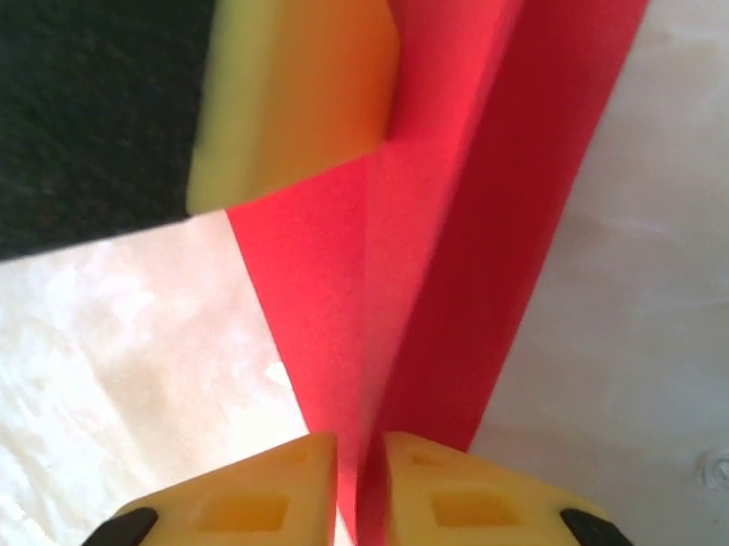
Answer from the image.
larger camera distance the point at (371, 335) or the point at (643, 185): The point at (371, 335)
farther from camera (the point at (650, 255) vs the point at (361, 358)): The point at (361, 358)
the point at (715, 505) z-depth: 7.8 centimeters
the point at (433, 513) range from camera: 6.4 centimeters
